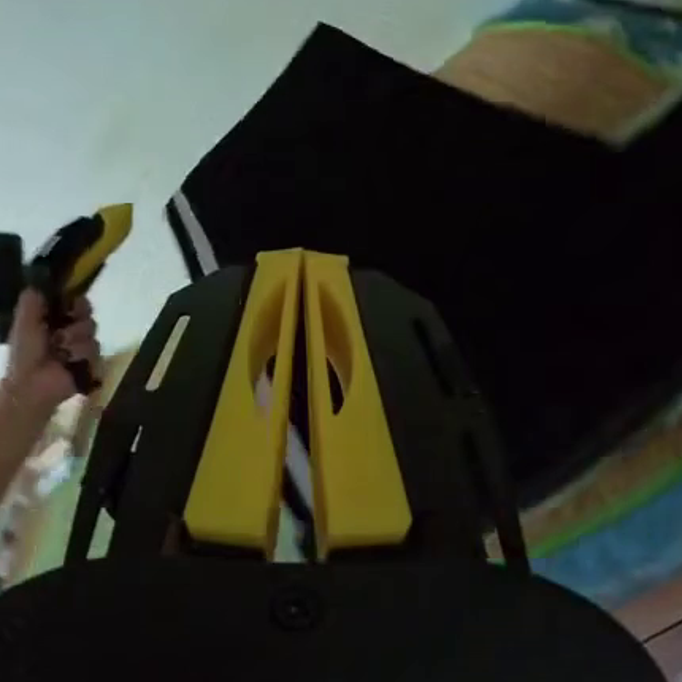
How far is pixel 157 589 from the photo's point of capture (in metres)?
0.049

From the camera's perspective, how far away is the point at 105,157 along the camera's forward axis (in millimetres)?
831

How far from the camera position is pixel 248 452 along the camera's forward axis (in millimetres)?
72

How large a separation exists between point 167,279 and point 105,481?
3.764ft

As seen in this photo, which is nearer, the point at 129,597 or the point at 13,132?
the point at 129,597

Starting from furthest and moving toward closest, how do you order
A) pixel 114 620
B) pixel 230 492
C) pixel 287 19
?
pixel 287 19, pixel 230 492, pixel 114 620

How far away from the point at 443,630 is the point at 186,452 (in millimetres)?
47

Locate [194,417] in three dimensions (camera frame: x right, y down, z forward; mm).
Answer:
(-25, 14, 75)

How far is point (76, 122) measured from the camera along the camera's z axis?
755 mm

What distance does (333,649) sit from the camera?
4.7cm

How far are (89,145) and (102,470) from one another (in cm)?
99.4

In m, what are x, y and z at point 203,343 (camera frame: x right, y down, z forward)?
(-0.028, 0.001, 0.087)

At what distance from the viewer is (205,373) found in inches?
3.22

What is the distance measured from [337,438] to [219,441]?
20mm

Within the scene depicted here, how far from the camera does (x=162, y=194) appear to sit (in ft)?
3.029

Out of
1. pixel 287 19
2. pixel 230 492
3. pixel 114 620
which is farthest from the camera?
pixel 287 19

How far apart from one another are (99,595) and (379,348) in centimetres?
6.6

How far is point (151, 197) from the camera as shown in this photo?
0.928 meters

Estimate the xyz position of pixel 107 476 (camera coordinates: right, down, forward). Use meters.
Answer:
(-0.038, 0.024, 0.066)

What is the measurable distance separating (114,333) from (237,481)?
53.28 inches

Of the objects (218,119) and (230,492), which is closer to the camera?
(230,492)

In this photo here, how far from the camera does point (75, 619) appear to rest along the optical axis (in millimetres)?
44
